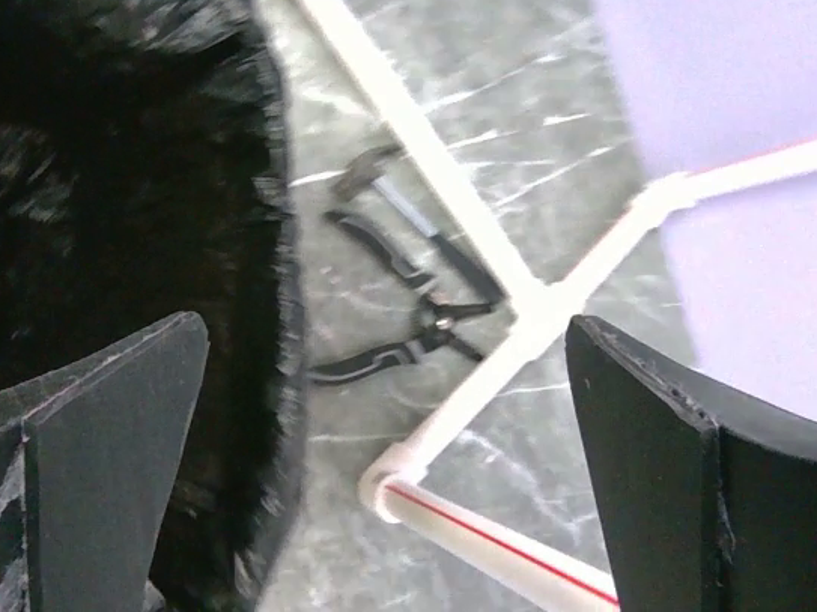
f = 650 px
1. How far is the white pipe @ (551, 578) laterally from where the fingertips are? (in inches)
right: 2.6 inches
2. How far forward, along the gripper's axis, is the hammer from the tips of the jaws? (in inches)
11.5 inches
3. How far does the white pipe @ (551, 578) lie from the point of view of this shot? (in inches)
11.0 inches
4. On which side, left or right, of the fingers is the hammer?
left
